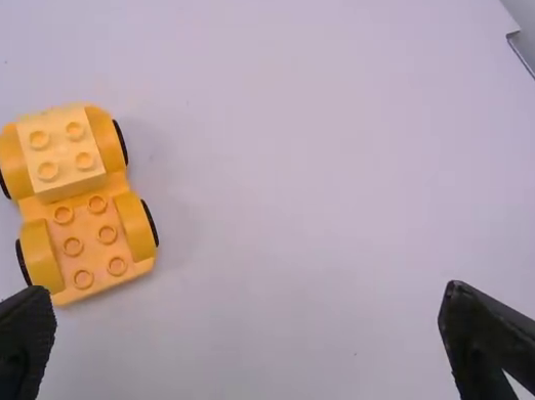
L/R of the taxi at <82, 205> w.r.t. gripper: left
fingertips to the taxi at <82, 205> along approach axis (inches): 3.7
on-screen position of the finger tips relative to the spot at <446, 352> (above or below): above
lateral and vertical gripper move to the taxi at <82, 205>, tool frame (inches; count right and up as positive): [-3.1, -1.3]
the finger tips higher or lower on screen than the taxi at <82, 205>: lower
